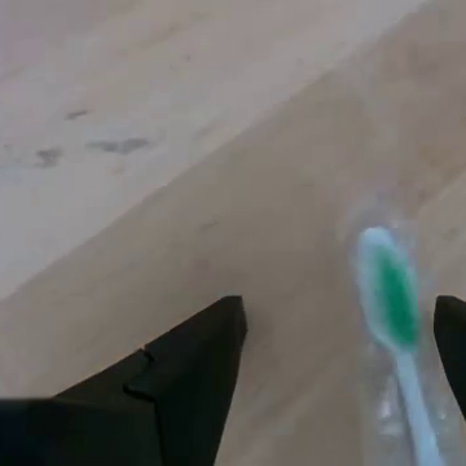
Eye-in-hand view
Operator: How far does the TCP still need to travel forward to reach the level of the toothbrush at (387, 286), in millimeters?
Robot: 10mm
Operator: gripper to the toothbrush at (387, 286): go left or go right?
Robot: right
